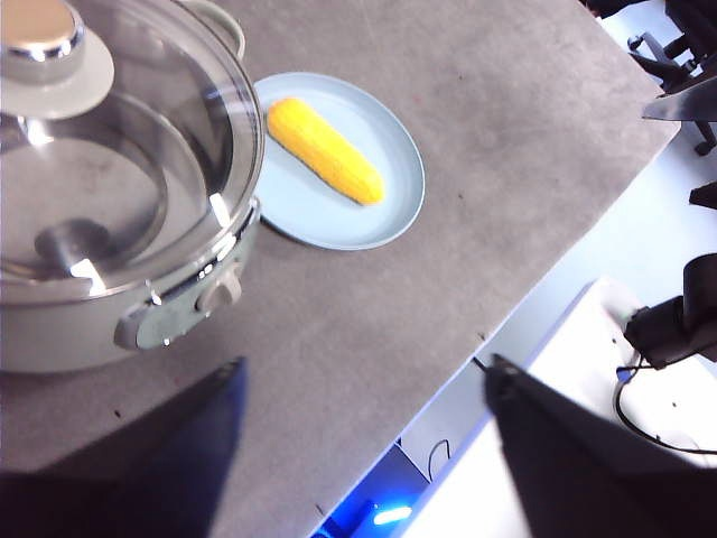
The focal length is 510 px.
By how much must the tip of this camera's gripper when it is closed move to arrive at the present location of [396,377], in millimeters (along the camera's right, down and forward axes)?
(25, 67, 308)

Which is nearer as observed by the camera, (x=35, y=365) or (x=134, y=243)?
(x=35, y=365)

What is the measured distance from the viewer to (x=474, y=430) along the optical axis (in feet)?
1.517

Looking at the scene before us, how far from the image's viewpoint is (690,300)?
1.738 ft

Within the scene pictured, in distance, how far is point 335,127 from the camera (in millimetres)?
525

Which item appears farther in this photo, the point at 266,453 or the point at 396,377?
the point at 396,377

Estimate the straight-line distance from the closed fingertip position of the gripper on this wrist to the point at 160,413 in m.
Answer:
0.052

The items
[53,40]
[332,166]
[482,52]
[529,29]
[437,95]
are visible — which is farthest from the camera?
[529,29]

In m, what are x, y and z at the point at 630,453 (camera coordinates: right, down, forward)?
(0.043, 0.030, 0.083)

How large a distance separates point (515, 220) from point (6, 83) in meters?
0.477

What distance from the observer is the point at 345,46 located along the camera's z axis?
1.939 feet

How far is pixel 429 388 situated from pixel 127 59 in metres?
0.352

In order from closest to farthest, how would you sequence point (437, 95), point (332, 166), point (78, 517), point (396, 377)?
point (78, 517) < point (396, 377) < point (332, 166) < point (437, 95)

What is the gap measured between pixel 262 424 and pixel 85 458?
1.036 feet

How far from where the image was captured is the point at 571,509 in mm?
90

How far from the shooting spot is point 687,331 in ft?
1.744

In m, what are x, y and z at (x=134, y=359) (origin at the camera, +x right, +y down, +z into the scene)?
(-0.169, 0.065, 0.372)

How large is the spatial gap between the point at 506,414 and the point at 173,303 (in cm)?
22.4

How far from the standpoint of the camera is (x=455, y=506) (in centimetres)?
41.1

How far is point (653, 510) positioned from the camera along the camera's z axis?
6.9 cm

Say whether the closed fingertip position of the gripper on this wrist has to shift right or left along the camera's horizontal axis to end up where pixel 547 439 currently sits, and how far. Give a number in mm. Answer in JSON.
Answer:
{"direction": "right", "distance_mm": 34}

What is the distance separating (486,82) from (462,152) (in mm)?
136

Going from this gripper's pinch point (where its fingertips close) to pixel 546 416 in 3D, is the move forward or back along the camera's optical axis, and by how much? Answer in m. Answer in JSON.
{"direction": "back", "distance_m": 0.036}

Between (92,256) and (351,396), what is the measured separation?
218 mm

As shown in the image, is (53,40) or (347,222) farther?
(347,222)

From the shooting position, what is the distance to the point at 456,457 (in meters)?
0.435

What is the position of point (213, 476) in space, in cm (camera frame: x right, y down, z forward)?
(-3.2, 4.4, 10.8)
